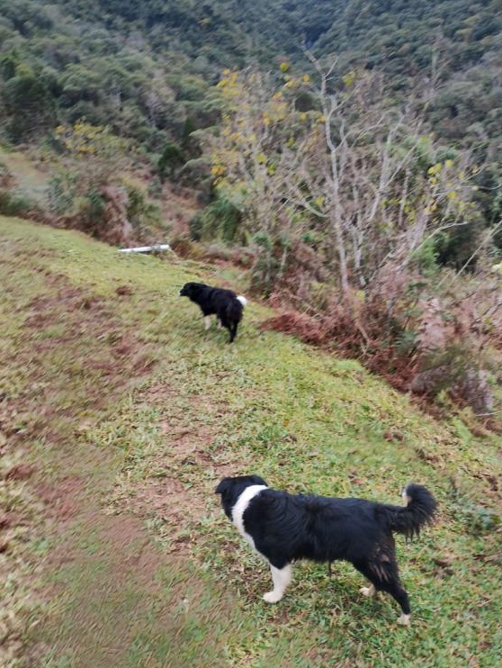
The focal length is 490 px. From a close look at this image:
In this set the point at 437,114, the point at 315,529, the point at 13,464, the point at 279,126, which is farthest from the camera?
the point at 437,114

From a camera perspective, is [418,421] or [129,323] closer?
[418,421]

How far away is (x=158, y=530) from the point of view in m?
4.29

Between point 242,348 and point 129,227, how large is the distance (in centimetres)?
702

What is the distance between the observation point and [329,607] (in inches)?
149

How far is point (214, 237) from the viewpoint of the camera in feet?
46.5

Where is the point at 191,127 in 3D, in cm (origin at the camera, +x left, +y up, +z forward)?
(412, 1425, 3326)

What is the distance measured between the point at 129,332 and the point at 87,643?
4.65m

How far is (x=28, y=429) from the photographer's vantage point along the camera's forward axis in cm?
536

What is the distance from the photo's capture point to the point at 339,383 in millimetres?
6849

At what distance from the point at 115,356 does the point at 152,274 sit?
354 cm

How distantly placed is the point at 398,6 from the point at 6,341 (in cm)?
6383

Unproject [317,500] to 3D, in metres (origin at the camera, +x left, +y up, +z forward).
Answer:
(-0.48, -1.19, 3.59)

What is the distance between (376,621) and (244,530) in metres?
1.19

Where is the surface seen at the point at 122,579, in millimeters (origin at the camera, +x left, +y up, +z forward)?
(962, -1840, 3853)

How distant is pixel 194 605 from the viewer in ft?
12.1

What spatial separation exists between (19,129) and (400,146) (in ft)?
78.1

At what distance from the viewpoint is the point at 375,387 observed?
7.01 m

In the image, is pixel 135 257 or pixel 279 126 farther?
pixel 279 126

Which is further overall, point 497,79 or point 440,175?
point 497,79

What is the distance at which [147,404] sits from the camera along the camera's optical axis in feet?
19.5

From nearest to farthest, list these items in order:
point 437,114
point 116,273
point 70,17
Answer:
point 116,273 → point 437,114 → point 70,17

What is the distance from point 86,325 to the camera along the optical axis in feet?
24.8
